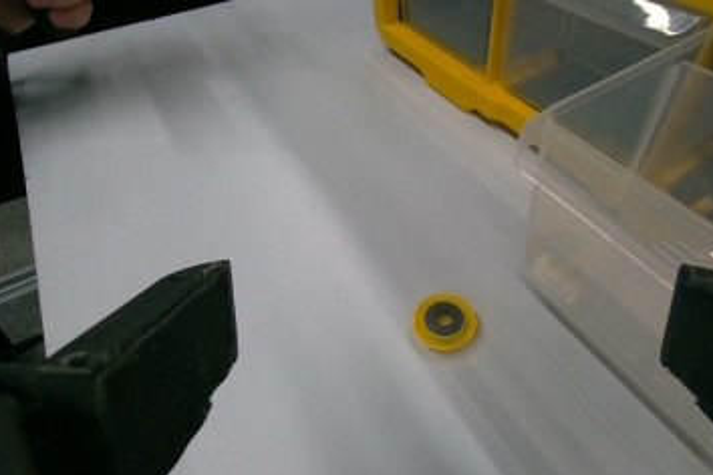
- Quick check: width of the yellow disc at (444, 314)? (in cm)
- About 2.9 centimeters.
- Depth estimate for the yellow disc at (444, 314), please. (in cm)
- About 20.5 centimeters.
